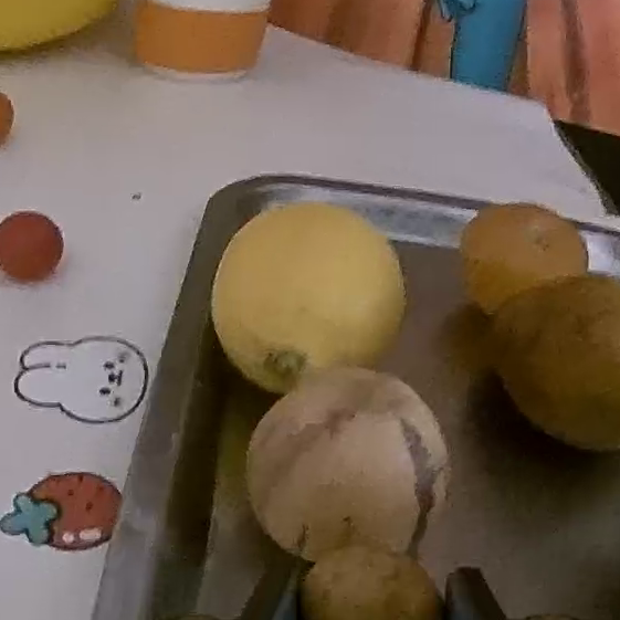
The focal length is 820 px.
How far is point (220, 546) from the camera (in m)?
0.19
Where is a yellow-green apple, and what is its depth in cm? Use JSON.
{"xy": [594, 361], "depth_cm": 21.8}
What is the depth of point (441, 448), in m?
0.19
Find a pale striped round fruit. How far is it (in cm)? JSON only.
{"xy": [347, 459], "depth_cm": 17.5}
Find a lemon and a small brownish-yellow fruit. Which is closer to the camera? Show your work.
Lemon: at (307, 295), depth ≈ 21.4 cm
Small brownish-yellow fruit: at (370, 611), depth ≈ 13.4 cm
Depths: 13.4 < 21.4
Answer: small brownish-yellow fruit
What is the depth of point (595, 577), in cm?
20.9
